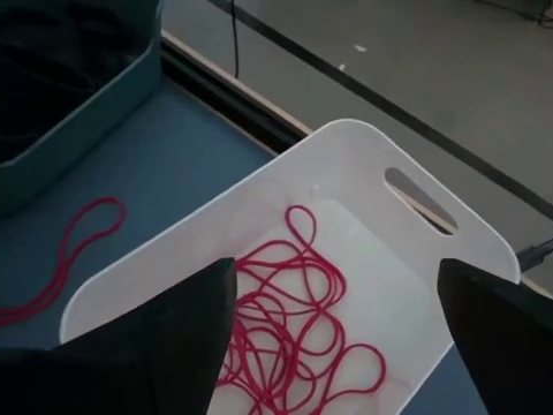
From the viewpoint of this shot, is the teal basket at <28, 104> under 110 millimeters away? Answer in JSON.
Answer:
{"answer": false}
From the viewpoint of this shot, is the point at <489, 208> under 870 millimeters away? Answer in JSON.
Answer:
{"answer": false}
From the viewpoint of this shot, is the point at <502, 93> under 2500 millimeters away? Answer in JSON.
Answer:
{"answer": true}
